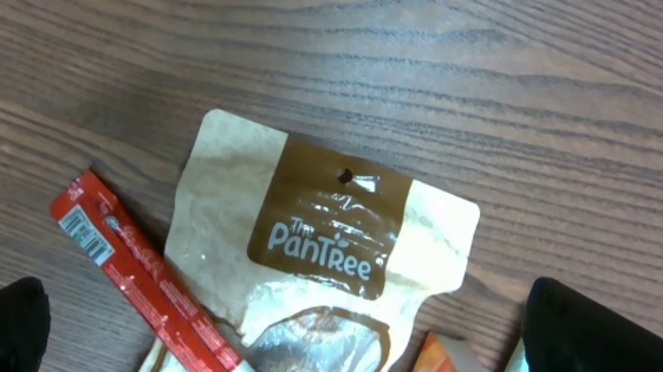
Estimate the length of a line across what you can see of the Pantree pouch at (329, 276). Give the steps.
Physical size ≈ 13.4 cm
Opposite edges: (172, 223), (418, 307)
Size in the image = √((418 - 172)² + (307 - 223)²) = 260 px
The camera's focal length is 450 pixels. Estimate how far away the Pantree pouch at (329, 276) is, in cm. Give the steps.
Depth = focal length · physical size / size in the image = 450 · 13.4 / 260 = 23.2 cm
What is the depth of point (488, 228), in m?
0.245
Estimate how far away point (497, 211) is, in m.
0.244
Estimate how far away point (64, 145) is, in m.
0.233
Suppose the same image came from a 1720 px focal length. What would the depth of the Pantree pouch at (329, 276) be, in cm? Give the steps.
Depth = focal length · physical size / size in the image = 1720 · 13.4 / 260 = 88.6 cm
